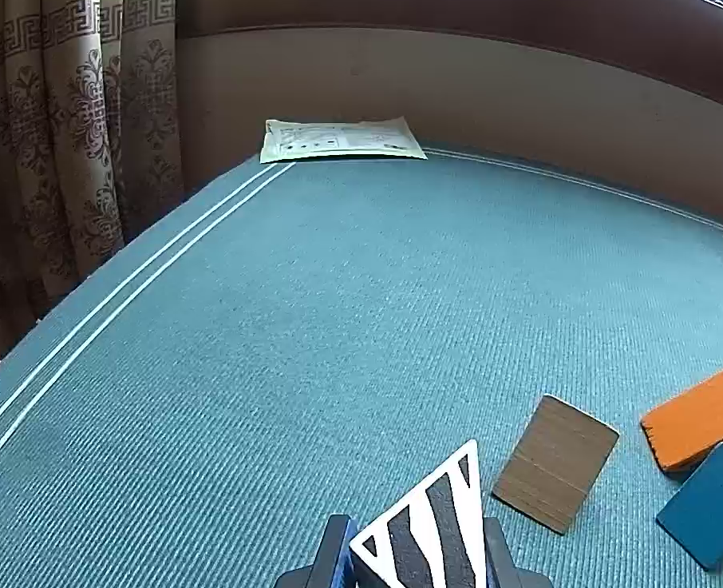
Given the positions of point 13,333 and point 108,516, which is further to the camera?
point 13,333

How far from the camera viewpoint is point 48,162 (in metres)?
0.537

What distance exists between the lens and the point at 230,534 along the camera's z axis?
5.37 inches

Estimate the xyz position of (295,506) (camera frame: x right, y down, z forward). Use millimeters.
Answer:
(-22, 67, 146)

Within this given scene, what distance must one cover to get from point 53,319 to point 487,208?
292 millimetres

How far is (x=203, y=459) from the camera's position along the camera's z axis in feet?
0.526

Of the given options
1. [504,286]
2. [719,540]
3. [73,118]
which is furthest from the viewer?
[73,118]

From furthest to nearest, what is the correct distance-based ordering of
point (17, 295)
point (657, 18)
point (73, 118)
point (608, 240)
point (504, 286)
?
1. point (17, 295)
2. point (73, 118)
3. point (657, 18)
4. point (608, 240)
5. point (504, 286)

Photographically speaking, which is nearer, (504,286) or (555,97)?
(504,286)

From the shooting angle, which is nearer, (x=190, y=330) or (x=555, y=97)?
(x=190, y=330)

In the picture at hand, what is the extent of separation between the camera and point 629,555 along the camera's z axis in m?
0.127

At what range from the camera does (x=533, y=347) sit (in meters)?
0.217

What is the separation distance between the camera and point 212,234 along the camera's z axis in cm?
30.3

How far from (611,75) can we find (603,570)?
48.9 cm

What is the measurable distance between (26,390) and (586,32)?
1.813ft

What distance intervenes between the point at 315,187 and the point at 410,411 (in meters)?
0.232

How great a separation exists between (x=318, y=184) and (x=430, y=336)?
0.195 metres

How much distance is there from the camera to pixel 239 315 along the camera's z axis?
0.232 m

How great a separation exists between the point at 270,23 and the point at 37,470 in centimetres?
54.3

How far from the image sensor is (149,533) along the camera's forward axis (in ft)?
0.440

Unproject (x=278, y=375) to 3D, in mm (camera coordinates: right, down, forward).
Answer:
(-34, 33, 197)

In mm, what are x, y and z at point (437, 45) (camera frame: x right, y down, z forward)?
(74, -277, 487)

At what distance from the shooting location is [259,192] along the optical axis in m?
0.360
